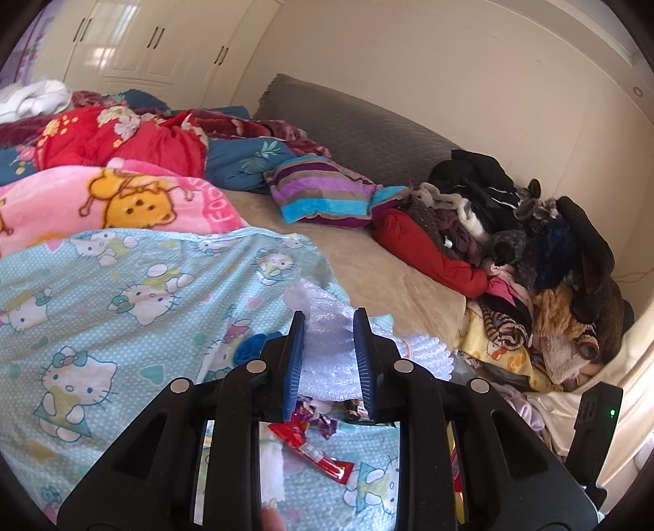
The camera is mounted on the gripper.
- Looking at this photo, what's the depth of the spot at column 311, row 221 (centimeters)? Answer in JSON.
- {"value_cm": 75.7}
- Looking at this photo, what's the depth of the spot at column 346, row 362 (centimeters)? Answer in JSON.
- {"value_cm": 12.0}
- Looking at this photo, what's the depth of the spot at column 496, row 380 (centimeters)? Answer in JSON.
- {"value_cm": 74.5}
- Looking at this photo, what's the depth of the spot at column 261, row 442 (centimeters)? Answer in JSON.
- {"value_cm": 18.9}
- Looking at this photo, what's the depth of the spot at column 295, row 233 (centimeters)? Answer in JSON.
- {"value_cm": 65.3}
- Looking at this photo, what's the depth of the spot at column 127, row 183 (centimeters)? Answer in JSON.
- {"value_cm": 32.8}
